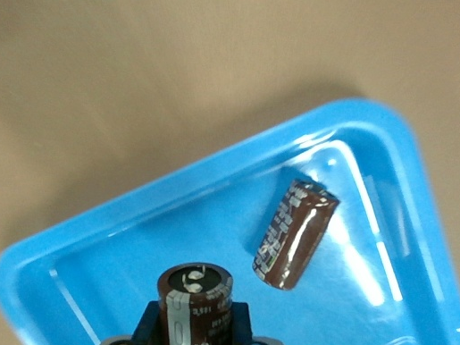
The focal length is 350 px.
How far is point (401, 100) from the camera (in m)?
0.197
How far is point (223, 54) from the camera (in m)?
0.195
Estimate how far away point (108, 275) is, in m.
0.237
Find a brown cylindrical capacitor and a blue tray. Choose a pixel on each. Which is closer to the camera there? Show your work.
Brown cylindrical capacitor: at (195, 290), depth ≈ 13.0 cm
Blue tray: at (375, 299), depth ≈ 23.4 cm
Compare the depths: 13.0 < 23.4
Answer: brown cylindrical capacitor
